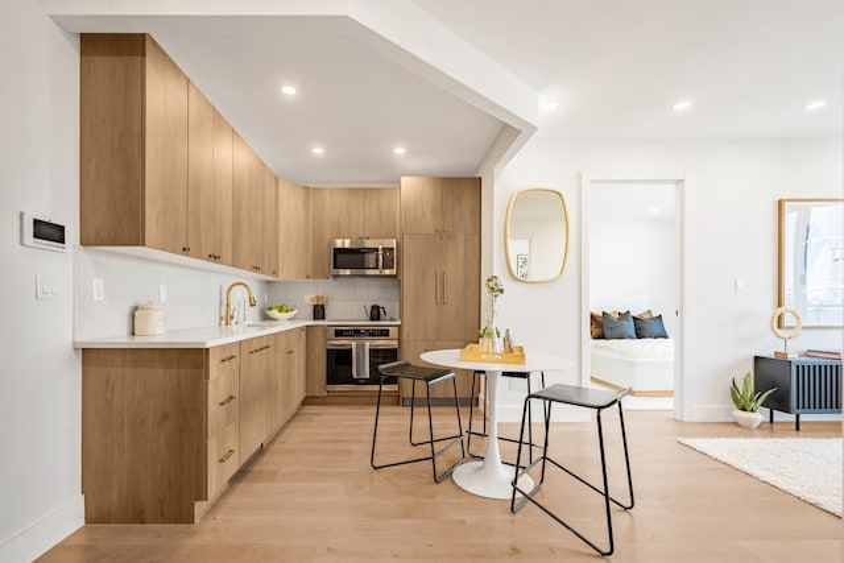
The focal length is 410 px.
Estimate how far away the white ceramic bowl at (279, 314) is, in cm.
422.7
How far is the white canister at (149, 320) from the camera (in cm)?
227.7
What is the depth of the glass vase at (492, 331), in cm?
242.4
